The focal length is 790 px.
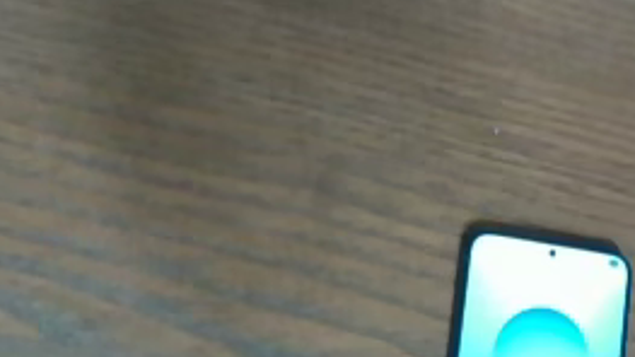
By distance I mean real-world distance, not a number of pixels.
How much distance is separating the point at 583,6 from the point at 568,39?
0.018m

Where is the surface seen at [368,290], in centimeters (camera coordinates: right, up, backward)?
(2.0, -4.4, -30.7)

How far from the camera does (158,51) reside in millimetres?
305

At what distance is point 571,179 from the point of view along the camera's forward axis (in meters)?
0.334

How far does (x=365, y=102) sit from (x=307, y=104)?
0.079 ft

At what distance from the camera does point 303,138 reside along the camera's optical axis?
0.311m

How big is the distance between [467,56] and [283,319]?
0.441 feet

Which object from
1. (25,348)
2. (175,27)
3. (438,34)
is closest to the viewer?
(25,348)

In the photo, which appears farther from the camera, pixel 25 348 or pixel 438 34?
pixel 438 34

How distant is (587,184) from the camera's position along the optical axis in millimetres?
335

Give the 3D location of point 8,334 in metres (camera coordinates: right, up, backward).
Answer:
(-0.108, -0.055, -0.278)

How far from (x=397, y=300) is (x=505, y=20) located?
0.131 metres

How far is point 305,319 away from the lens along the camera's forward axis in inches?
11.82

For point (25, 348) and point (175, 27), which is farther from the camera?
point (175, 27)

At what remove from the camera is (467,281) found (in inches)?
12.19

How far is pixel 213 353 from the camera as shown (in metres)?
0.291

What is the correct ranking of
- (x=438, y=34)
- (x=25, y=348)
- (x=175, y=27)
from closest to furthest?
1. (x=25, y=348)
2. (x=175, y=27)
3. (x=438, y=34)

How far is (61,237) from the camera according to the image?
0.941 ft

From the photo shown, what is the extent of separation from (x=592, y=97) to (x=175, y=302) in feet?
0.653

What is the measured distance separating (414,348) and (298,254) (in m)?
0.059

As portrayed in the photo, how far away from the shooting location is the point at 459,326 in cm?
30.7

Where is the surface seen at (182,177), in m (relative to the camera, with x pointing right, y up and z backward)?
(-0.050, 0.000, -0.299)
